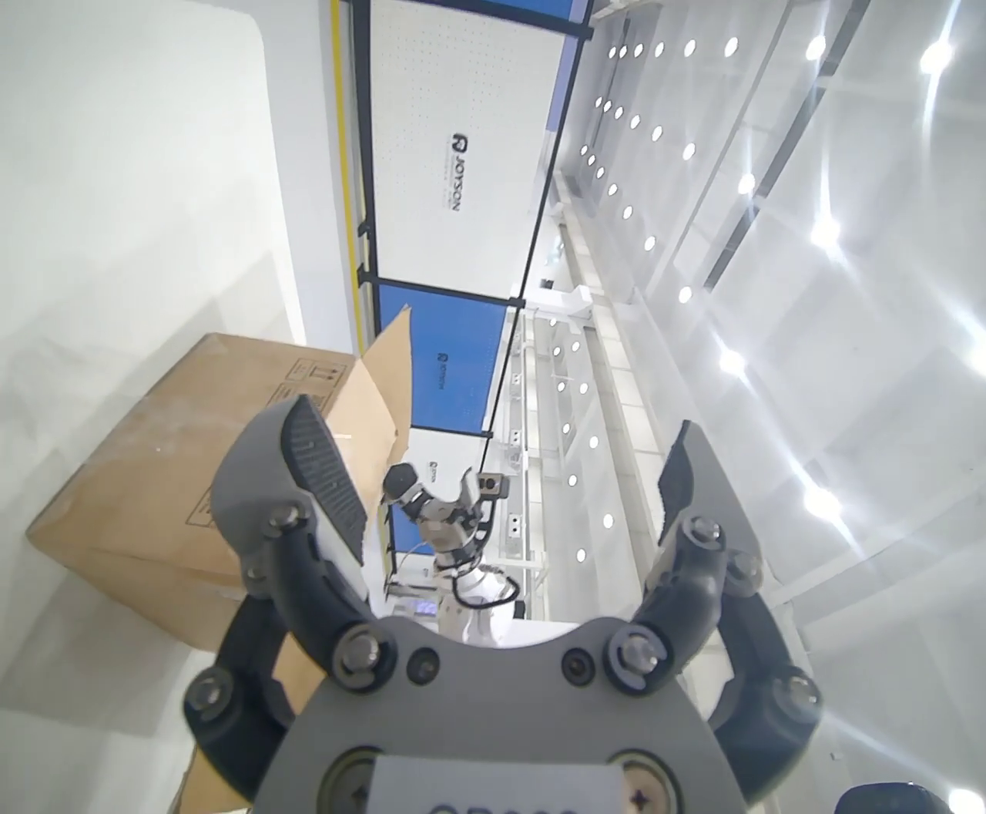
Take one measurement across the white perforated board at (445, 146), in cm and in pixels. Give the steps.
True size ≈ 93.9 cm
Endpoints: (373, 135), (538, 162)
Size in pixels = √((538 - 373)² + (162 - 135)²) = 167 px
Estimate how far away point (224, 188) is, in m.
0.360
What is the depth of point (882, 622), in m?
2.775
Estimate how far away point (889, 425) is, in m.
2.997
